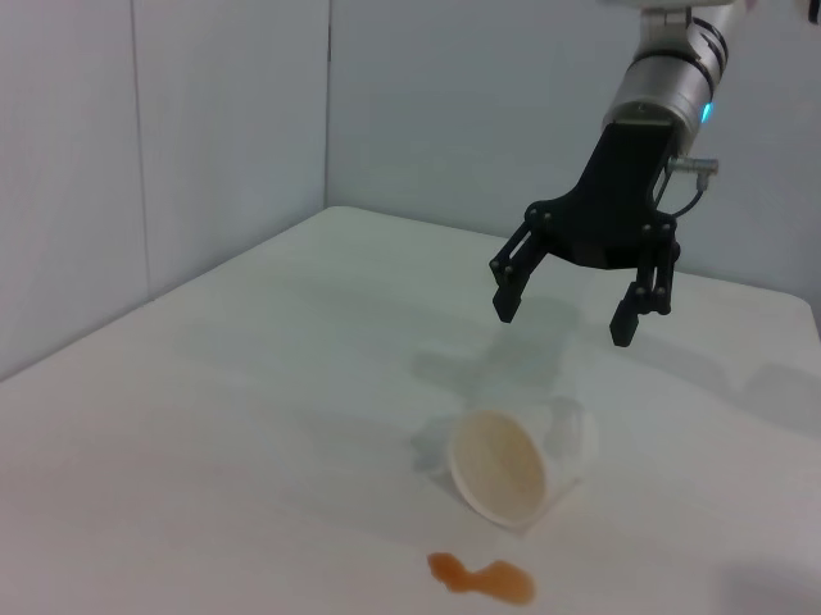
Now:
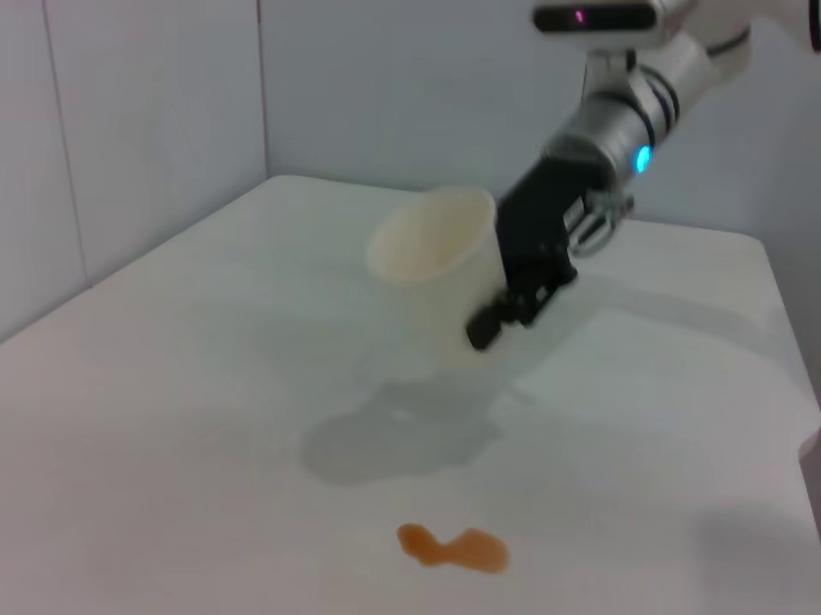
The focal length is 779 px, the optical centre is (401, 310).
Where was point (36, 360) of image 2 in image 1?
[98, 366]
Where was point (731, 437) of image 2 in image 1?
[764, 494]
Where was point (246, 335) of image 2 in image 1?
[295, 356]
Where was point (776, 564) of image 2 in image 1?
out of view
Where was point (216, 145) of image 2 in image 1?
[278, 174]
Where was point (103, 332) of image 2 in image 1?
[161, 344]
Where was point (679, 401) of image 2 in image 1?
[714, 455]
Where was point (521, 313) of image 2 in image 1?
moved
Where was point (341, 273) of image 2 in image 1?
[389, 304]
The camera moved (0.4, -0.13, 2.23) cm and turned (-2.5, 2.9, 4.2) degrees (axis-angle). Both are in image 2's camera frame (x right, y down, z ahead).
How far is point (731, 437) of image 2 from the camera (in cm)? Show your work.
Same point in image 1: (764, 494)
Lens distortion: small
Corrected for the turn = (764, 494) rotated by (2.5, -2.9, -4.2) degrees = (725, 430)
Disparity in y = 430 - 437 = -7 px, too small to triangulate
Depth: about 53.2 cm
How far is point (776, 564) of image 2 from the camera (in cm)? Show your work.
Same point in image 1: out of view, so can't triangulate
Depth: about 42.6 cm
